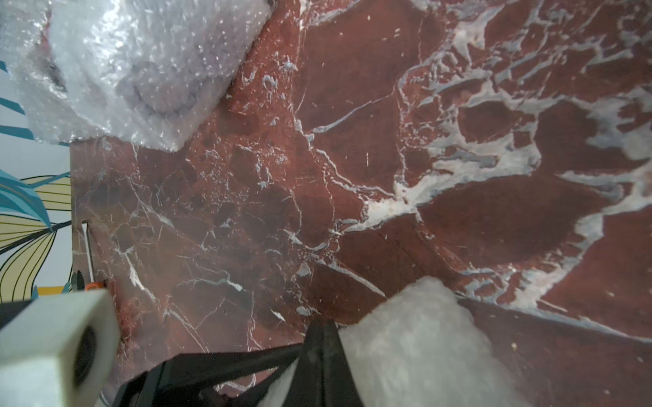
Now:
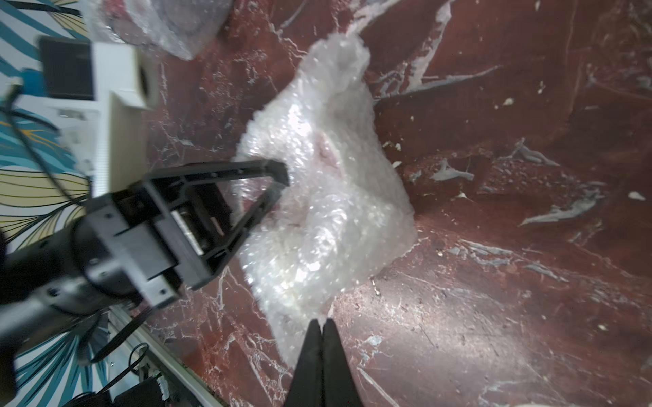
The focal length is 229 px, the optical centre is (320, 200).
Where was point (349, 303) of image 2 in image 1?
out of view
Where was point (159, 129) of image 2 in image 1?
[127, 184]
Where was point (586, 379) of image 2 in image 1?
out of view
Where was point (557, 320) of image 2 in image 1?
out of view
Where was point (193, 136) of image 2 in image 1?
[174, 218]
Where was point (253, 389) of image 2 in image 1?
out of view
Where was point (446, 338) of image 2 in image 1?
out of view
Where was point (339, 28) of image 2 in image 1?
[408, 173]
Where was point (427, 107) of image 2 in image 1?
[542, 343]
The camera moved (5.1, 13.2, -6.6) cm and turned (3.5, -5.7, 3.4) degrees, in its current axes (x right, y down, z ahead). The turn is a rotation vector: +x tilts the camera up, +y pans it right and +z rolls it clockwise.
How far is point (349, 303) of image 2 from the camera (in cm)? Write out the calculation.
Same point in image 1: out of view, so can't triangulate
Depth ≈ 20.9 cm
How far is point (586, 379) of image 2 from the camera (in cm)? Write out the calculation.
Same point in image 1: out of view, so can't triangulate
Depth ≈ 12.9 cm
